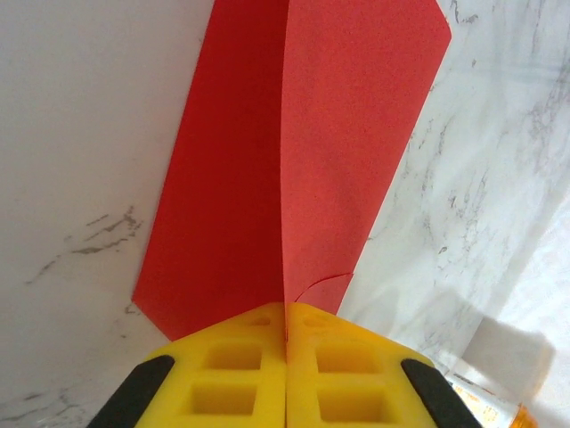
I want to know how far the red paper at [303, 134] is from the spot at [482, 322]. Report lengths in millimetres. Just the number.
663
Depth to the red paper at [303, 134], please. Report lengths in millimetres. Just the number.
93
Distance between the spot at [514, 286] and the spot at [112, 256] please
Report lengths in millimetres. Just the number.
693
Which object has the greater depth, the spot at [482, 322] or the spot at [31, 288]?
spot at [482, 322]
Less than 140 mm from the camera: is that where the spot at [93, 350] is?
yes
